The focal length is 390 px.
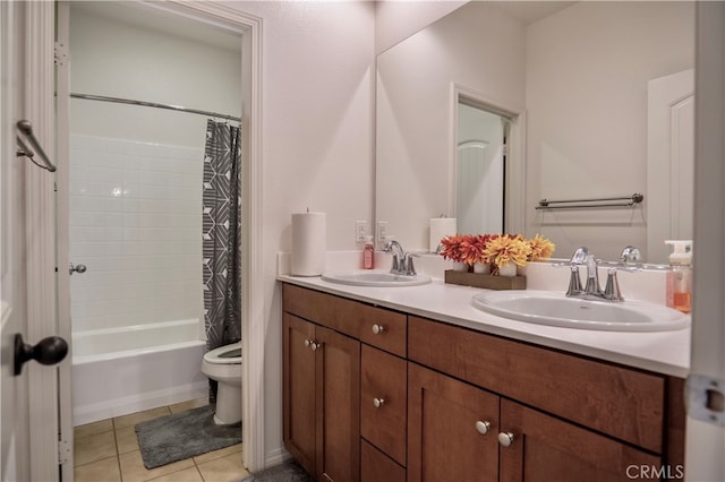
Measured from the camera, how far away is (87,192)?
2.61m

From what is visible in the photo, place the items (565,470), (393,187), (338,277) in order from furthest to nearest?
(393,187), (338,277), (565,470)

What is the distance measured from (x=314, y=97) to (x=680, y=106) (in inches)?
56.6

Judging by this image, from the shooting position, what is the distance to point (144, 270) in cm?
279

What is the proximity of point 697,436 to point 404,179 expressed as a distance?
5.61ft

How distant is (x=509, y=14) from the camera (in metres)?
1.54

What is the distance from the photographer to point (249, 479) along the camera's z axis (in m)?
1.70

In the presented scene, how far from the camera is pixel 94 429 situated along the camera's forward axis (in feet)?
6.85

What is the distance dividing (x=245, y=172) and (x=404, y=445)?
50.2 inches

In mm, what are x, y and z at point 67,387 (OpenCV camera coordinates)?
(-1156, 575, 1535)

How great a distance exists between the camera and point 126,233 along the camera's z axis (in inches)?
107

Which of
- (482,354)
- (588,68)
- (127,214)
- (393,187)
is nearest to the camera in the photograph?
(482,354)

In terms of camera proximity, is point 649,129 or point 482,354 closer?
point 482,354

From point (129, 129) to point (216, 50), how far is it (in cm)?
87

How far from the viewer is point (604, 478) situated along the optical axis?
70 cm

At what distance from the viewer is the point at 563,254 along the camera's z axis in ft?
4.48

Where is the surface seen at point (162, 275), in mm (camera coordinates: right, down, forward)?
(-1457, 252, 2855)

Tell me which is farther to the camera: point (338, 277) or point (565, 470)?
point (338, 277)

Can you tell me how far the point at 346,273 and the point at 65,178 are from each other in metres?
1.20

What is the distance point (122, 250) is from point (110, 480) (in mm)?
1531

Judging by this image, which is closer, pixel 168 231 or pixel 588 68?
pixel 588 68

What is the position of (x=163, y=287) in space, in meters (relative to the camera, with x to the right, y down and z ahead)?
(-1.45, 0.34, 2.87)

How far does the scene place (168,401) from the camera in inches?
93.8
